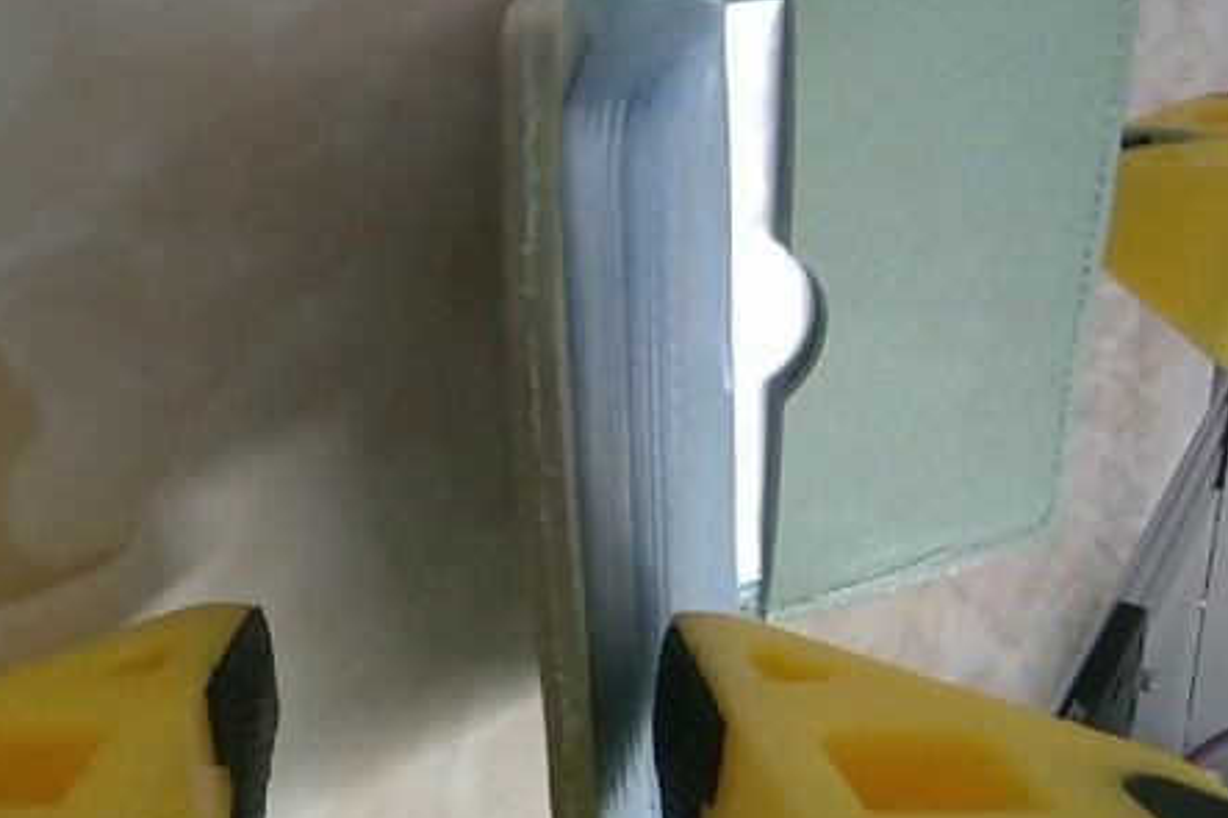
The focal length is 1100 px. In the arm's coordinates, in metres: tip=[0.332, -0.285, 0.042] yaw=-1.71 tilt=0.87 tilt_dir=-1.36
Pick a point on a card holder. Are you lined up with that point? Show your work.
Card holder: at (943, 256)
Where the gripper would land if lowered vertically: (271, 567)
Gap right in the image ≈ 0.093 m
Gap up in the image ≈ 0.024 m
Image right, in the arm's axes = (cos(yaw), sin(yaw)) = (cos(-1.71), sin(-1.71)) = (-0.139, -0.990)
Image up, in the arm's axes = (-sin(yaw), cos(yaw)) = (0.990, -0.139)
Move = gap right × image right + gap up × image up = 0.093 × (-0.139, -0.990) + 0.024 × (0.990, -0.139) = (0.011, -0.095) m
New position = tip + move = (0.332, -0.285) + (0.011, -0.095) = (0.343, -0.380) m
Distance to move = √(0.011² + (-0.095)²) = 0.096 m
Lined up (within 0.02 m)? 0.096 ≥ 0.02, so no
